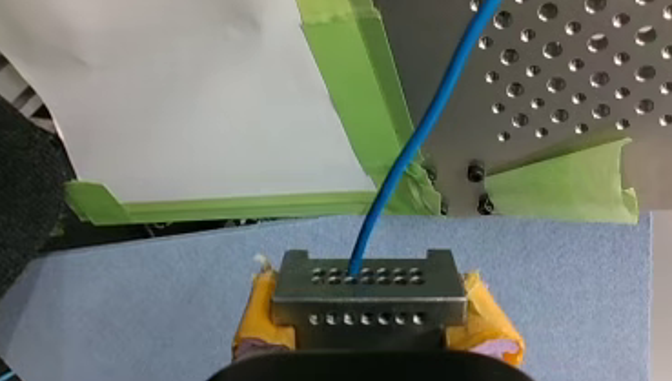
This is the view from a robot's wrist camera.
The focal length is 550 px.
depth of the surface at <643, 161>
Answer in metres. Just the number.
0.301
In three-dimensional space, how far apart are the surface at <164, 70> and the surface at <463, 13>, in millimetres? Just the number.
192
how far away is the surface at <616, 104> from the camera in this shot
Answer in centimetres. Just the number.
28.0
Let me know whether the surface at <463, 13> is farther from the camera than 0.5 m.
No
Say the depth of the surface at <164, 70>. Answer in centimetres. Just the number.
35.7
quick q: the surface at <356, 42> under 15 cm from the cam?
No
